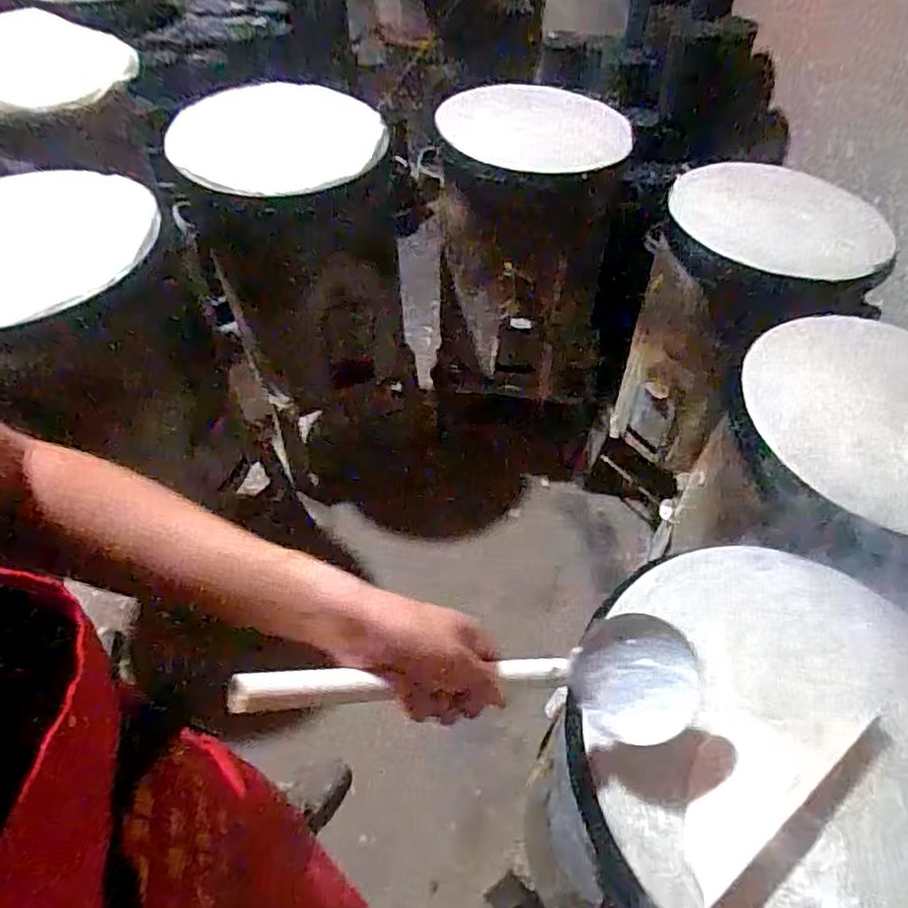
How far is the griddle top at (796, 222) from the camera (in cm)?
104.4
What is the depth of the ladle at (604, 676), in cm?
41.6
